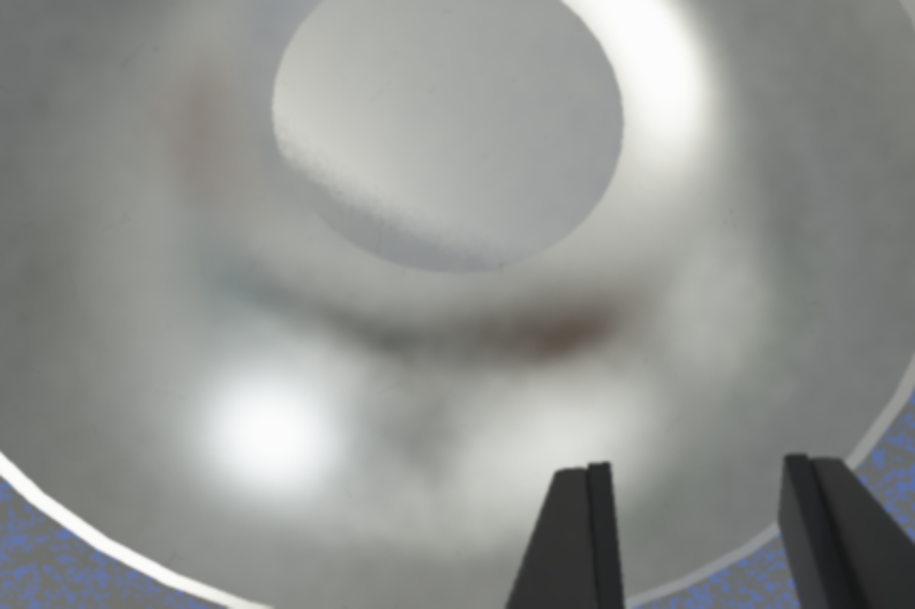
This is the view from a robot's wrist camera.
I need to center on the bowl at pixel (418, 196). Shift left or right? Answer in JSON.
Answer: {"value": "left"}
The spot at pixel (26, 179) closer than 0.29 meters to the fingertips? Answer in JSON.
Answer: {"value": true}
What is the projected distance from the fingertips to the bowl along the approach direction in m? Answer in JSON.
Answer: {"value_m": 0.134}
